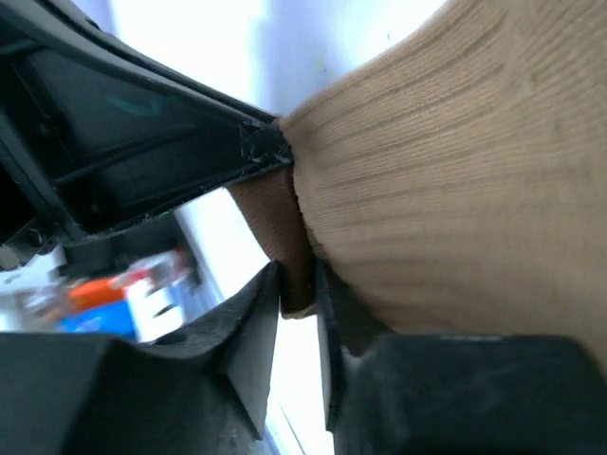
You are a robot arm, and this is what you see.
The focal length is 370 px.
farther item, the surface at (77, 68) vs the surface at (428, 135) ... the surface at (77, 68)
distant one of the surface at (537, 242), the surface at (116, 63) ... the surface at (116, 63)
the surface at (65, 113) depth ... 12.1 cm
